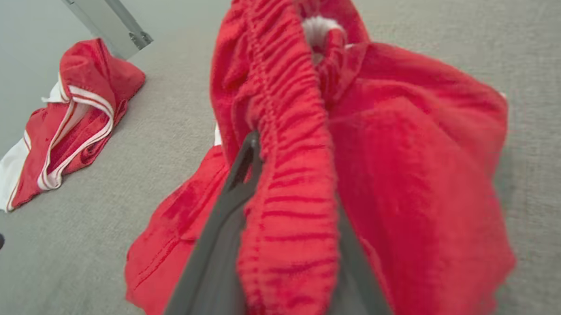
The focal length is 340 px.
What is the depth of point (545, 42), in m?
0.20
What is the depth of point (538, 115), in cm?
17.2
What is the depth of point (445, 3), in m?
0.28
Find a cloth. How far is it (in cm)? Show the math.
Location: (66, 135)
Edges: (16, 207), (112, 55)
Apparent size = sqrt((112 - 16)^2 + (207 - 55)^2) = 180 px
Real size: about 20.8 cm
Distance from the camera = focal length * real size / apparent size = 340 * 20.8 / 180 = 39.3 cm
